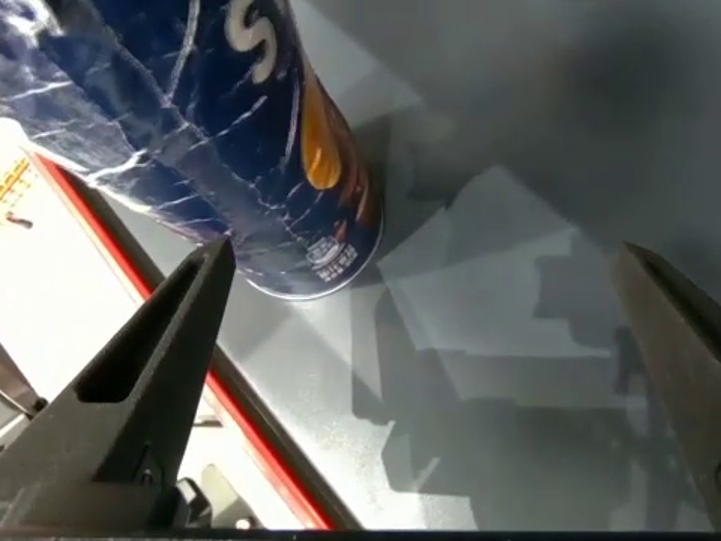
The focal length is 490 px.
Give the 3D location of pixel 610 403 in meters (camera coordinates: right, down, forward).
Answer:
(0.096, 0.051, 0.183)

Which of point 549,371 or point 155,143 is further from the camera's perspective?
point 549,371

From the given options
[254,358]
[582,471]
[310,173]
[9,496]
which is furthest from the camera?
[254,358]

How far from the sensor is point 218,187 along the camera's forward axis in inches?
4.55

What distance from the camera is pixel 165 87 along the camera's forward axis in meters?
0.085

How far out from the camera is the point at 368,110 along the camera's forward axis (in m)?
0.241

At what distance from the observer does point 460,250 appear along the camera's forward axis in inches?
8.36

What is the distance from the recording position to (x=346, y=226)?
177 millimetres

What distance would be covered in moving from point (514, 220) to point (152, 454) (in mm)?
172

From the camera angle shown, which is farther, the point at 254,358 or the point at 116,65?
the point at 254,358

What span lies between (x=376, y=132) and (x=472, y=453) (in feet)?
0.493

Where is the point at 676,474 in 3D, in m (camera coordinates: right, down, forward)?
(0.116, 0.075, 0.172)

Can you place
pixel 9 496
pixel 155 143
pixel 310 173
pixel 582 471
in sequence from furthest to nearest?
pixel 582 471 → pixel 310 173 → pixel 155 143 → pixel 9 496

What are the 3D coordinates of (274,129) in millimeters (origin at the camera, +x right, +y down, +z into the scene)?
(-19, -32, 112)

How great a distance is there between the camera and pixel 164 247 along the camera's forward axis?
233mm

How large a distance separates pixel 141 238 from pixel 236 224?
0.122m

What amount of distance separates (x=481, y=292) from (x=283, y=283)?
8.2 cm

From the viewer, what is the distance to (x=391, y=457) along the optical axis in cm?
19.4

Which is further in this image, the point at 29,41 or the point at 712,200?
the point at 712,200

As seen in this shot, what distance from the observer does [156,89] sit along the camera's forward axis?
3.32 inches

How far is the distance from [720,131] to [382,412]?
190mm

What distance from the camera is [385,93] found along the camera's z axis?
242 mm

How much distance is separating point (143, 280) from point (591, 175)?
20.4 centimetres
